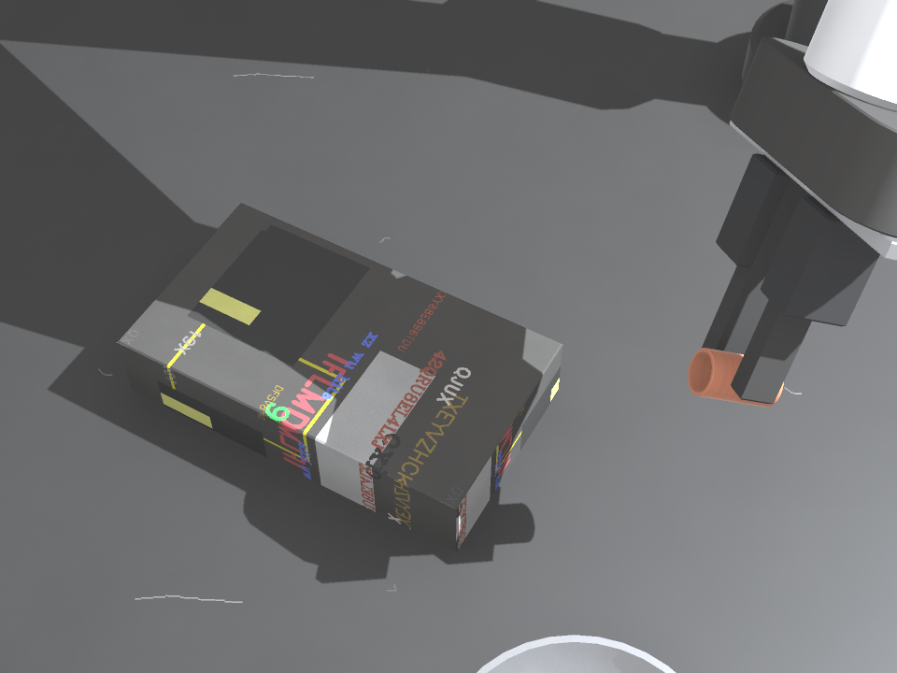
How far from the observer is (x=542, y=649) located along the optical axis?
544 mm

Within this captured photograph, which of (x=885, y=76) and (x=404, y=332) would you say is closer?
(x=885, y=76)

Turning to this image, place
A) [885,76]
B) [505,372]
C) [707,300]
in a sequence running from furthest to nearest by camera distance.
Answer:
1. [707,300]
2. [505,372]
3. [885,76]

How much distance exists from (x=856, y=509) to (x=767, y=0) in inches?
13.76

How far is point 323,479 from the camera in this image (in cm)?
61.6

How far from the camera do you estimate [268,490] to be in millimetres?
620

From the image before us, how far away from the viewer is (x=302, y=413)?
0.599 meters

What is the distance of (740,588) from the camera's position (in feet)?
1.937

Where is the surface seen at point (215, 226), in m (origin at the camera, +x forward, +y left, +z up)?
(0.716, 0.121, 0.057)

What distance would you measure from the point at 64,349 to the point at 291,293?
12.0 centimetres

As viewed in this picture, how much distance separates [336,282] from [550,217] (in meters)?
0.136

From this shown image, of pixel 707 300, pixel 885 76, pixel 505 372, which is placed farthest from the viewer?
pixel 707 300

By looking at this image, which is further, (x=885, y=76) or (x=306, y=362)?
(x=306, y=362)

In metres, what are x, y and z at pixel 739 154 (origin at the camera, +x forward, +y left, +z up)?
(0.747, -0.158, 0.098)

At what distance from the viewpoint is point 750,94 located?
1.669 feet

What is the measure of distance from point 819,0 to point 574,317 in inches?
8.21

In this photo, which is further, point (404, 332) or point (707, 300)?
point (707, 300)

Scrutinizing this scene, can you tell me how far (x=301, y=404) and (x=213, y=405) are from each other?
4.4cm

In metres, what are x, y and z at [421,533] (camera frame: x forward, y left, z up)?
(0.603, 0.012, -0.086)

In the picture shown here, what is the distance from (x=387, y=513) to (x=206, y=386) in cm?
9.7

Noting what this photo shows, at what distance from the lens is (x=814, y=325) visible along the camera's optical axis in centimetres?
67.6

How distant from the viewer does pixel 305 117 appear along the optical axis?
30.12 inches

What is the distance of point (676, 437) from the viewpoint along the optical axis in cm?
63.7
